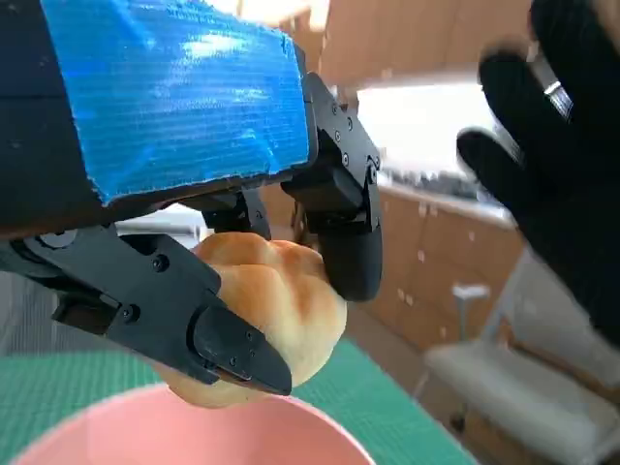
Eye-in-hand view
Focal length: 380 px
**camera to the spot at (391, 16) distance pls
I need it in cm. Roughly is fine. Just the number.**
249

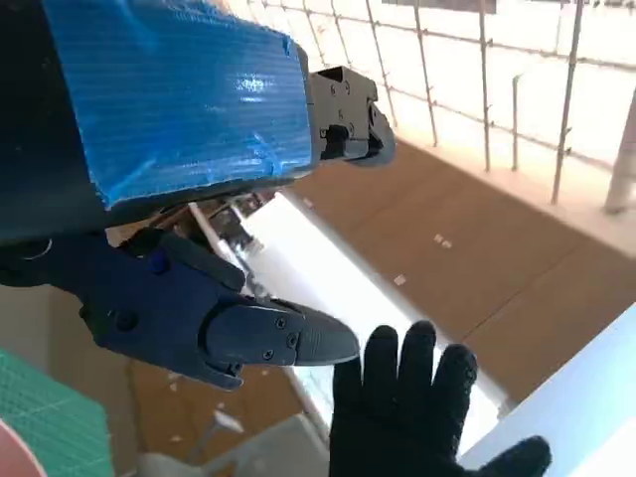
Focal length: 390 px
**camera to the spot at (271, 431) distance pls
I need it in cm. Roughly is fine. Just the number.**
146

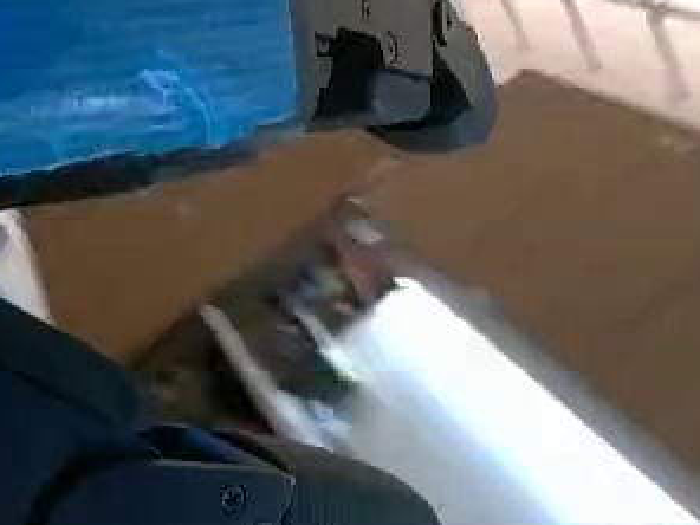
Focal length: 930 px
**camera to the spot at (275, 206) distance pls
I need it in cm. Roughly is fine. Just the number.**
388

